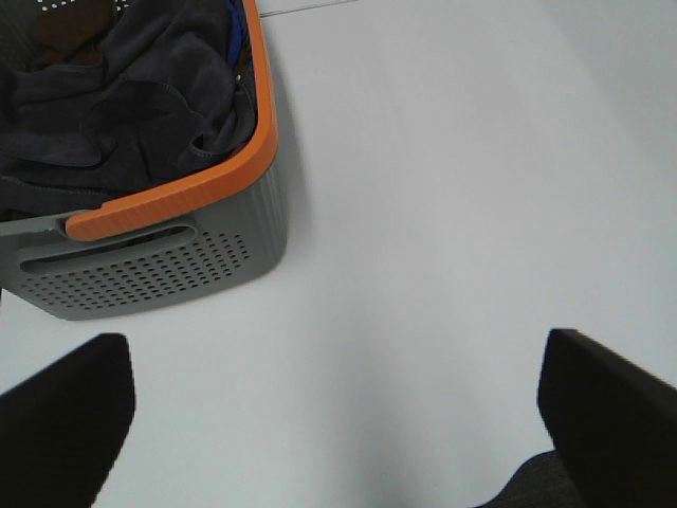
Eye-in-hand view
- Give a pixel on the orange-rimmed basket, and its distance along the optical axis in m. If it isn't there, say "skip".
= 158,270, 0.415 meters
